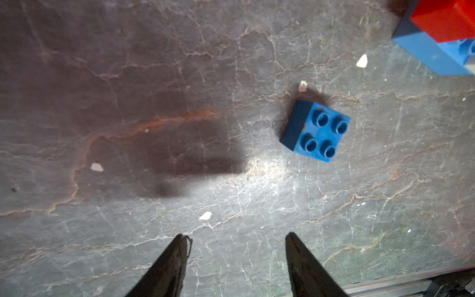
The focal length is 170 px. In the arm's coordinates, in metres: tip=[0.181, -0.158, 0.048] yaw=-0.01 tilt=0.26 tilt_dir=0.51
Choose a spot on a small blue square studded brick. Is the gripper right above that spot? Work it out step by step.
Small blue square studded brick: pixel (317, 131)
Going straight down, the gripper lands at: (224, 199)
Offset right in the image ~ 0.058 m
Offset up in the image ~ 0.053 m
Image right, in the arm's axes = (cos(yaw), sin(yaw)) = (cos(-0.01), sin(-0.01)) = (1.000, -0.010)
Image up, in the arm's axes = (-sin(yaw), cos(yaw)) = (0.010, 1.000)
Move = offset right * image right + offset up * image up = 0.058 * (1.000, -0.010) + 0.053 * (0.010, 1.000) = (0.059, 0.052) m
Goal = tip + move = (0.181, -0.158) + (0.059, 0.052) = (0.240, -0.106) m
Distance to move = sqrt(0.059**2 + 0.052**2) = 0.079 m
Lined up (within 0.02 m)? 0.079 >= 0.02, so no
